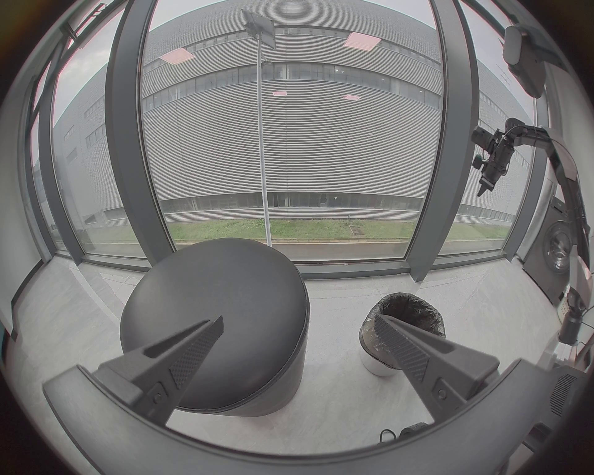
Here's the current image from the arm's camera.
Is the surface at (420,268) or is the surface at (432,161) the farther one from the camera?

surface at (420,268)

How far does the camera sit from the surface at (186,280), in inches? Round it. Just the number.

8

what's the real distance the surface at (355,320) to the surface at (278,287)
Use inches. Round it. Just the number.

22

